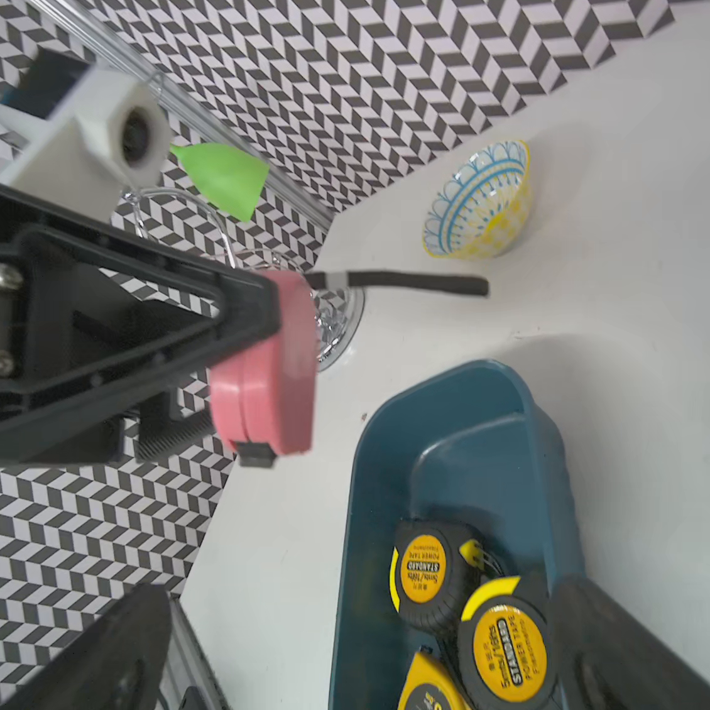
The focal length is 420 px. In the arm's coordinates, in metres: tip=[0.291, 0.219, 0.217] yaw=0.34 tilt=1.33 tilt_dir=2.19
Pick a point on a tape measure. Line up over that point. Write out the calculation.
Tape measure: pixel (436, 551)
Spot straight below the gripper: (669, 684)
Offset right in the image ≈ -0.091 m
Offset up in the image ≈ 0.069 m
Image right, in the arm's axes = (cos(yaw), sin(yaw)) = (cos(0.34), sin(0.34)) = (0.943, 0.333)
Image up, in the arm's axes = (-sin(yaw), cos(yaw)) = (-0.333, 0.943)
Move = offset right × image right + offset up × image up = -0.091 × (0.943, 0.333) + 0.069 × (-0.333, 0.943) = (-0.109, 0.035) m
Target = tip + move = (0.291, 0.219) + (-0.109, 0.035) = (0.182, 0.254) m
Distance to move = √((-0.109)² + 0.035²) = 0.114 m
Lined up already (within 0.02 m)? 0.114 ≥ 0.02, so no
